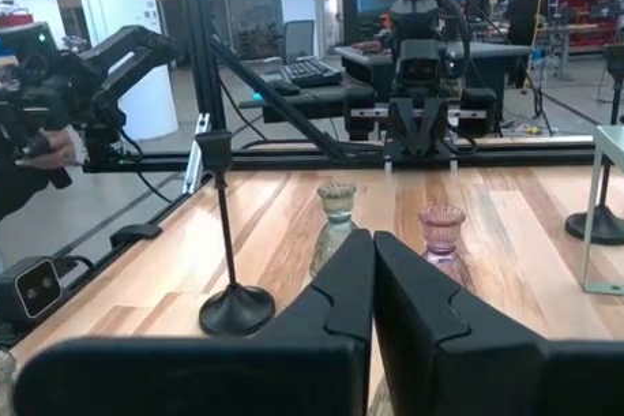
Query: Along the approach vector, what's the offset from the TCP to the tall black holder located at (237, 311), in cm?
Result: 22.4 cm
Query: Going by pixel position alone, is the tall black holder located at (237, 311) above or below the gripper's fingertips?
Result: below
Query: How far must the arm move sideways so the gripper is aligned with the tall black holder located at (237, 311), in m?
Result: 0.093 m to the left
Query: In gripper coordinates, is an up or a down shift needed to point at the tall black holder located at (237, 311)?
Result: down
